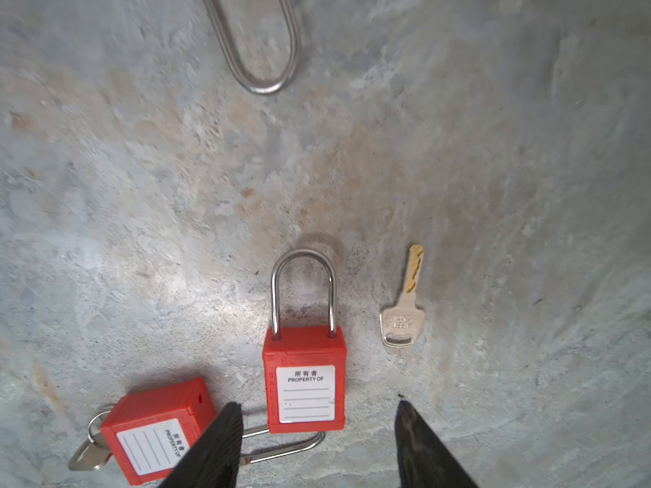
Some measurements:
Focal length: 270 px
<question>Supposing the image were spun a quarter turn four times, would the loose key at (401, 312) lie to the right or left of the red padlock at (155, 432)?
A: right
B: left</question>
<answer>A: right</answer>
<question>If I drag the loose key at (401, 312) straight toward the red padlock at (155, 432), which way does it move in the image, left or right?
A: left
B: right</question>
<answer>A: left</answer>
